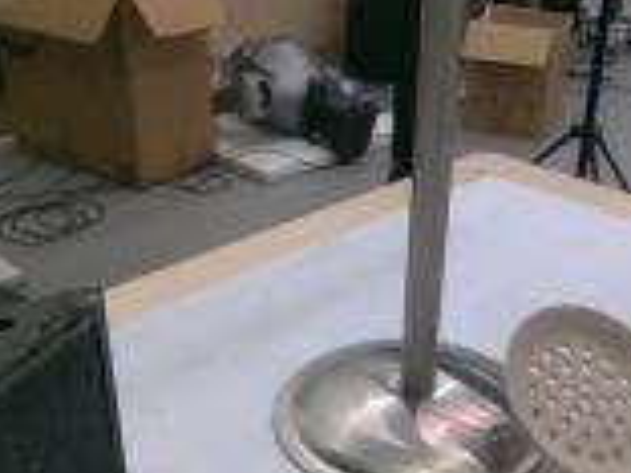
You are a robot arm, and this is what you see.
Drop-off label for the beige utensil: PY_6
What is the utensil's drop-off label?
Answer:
PY_6
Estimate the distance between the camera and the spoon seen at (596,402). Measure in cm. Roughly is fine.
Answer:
44 centimeters.
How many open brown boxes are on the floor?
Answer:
There are two open brown boxes on the floor.
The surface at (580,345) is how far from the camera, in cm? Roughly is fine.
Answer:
45 centimeters.
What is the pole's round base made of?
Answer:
Metal
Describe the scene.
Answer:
A shiny upright pole on a round base stands on a white-topped table with a light wood-coloured edge. A beige utensil head with holes is at the right, and a dark object is at the lower left. Behind the table, cardboard boxes, black cables and a tripod stand on a grey floor.
